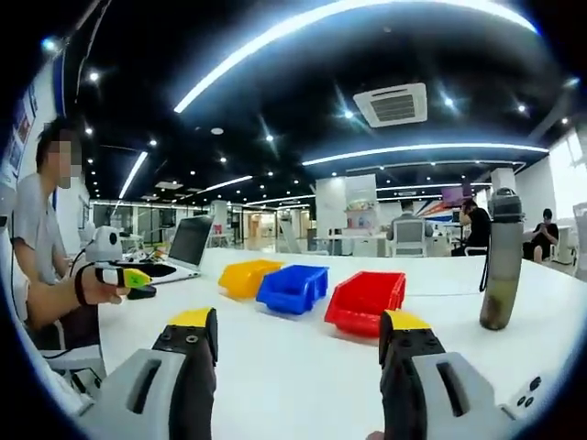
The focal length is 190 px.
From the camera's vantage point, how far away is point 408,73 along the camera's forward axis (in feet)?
5.08

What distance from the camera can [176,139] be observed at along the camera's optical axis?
116.56 inches

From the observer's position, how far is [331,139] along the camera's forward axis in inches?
134.53

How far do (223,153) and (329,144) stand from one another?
225.6 cm

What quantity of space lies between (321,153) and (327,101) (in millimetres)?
1647

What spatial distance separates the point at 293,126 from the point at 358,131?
114.7 centimetres

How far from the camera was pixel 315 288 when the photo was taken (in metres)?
0.42

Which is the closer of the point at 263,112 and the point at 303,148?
the point at 263,112

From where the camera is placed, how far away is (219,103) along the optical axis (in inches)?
88.76

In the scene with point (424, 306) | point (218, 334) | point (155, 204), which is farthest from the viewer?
point (155, 204)

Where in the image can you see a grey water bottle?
(501, 261)

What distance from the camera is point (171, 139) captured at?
292.0 cm

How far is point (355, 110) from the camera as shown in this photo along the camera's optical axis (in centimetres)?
249.2

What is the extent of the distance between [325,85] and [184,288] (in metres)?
2.60

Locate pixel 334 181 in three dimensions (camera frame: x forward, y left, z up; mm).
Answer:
(5118, -996, 1107)

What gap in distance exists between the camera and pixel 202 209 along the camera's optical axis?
5.09 m

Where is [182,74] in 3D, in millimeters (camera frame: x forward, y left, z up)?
(1517, 1415, 1801)

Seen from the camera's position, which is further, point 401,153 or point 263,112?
point 401,153
